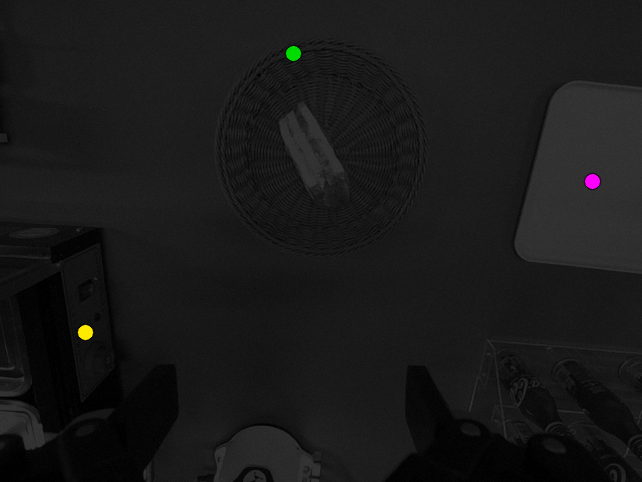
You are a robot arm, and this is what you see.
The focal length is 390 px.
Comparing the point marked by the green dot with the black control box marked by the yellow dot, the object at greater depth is the black control box marked by the yellow dot.
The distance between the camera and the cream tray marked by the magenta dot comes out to 57.7 centimetres.
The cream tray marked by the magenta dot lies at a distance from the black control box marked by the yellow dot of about 79.8 centimetres.
